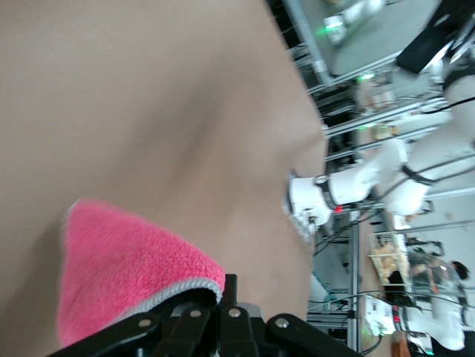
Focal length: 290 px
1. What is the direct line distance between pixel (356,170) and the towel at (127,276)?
Roughly 35.7 inches.
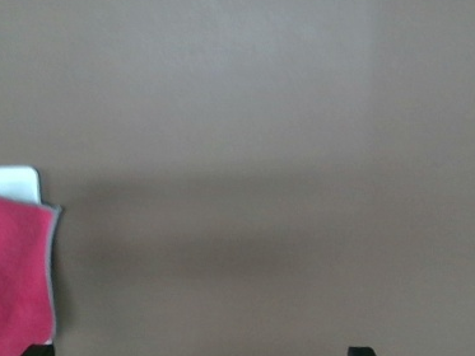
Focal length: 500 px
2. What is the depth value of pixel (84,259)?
Roughly 22.7 inches.
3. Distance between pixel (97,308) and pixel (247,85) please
Roughly 12.5 inches.
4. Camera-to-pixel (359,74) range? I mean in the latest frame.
Roughly 21.9 inches.
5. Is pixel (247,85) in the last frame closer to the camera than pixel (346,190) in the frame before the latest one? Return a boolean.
True
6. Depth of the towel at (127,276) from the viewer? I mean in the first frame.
Roughly 6.8 inches.
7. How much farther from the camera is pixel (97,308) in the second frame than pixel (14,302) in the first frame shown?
9.7 inches.
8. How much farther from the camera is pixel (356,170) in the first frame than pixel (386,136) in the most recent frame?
15.1 inches.
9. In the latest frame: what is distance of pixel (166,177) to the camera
Roughly 22.2 inches.
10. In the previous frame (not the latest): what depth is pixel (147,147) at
Roughly 22.1 inches.
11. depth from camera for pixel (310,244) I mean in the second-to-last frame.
Roughly 43.8 inches.
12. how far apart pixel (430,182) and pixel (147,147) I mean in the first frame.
Roughly 27.9 inches.
